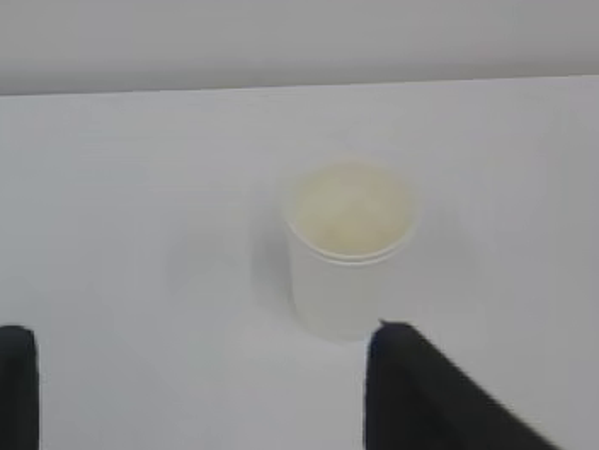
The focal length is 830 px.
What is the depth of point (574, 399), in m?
0.441
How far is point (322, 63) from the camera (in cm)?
66.9
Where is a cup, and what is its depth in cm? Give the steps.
Pixel: (351, 212)
Edge pixels: (290, 258), (404, 244)
Span in the image = √((404 − 290)² + (258 − 244)²) = 115 px
Real span ≈ 6.0 cm
Depth = focal length × real span ÷ span in the image = 830 × 6.0 ÷ 115 = 43.3 cm
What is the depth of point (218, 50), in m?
0.660
